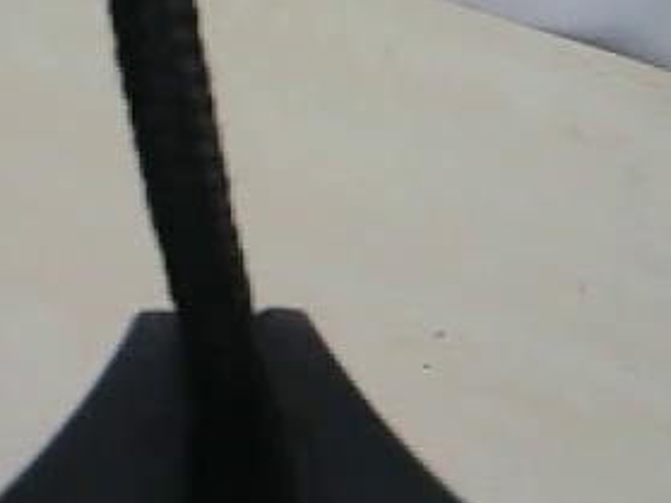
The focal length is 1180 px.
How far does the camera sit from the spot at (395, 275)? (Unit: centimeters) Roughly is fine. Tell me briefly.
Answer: The spot at (395, 275) appears at a camera distance of 42 cm.
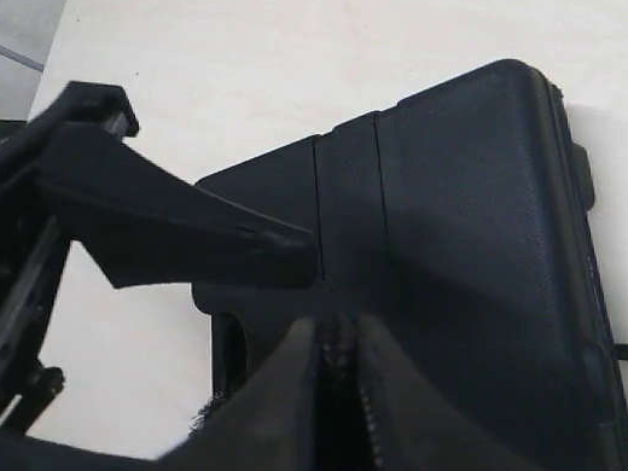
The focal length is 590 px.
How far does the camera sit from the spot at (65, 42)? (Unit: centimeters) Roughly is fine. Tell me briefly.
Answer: The spot at (65, 42) appears at a camera distance of 65 cm.
